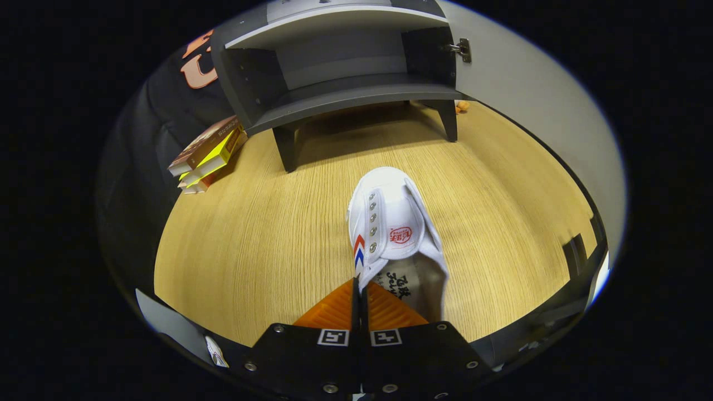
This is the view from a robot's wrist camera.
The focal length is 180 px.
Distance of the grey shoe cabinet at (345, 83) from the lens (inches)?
Roughly 12.2 inches.
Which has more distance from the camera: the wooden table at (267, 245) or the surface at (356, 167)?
The surface at (356, 167) is more distant.
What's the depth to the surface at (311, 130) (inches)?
The surface at (311, 130) sits about 17.2 inches away.
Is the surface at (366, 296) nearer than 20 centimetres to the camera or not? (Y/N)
Y.
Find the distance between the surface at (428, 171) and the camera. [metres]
The depth is 0.279 metres.
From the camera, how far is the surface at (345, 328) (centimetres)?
It's about 7.6 centimetres away.
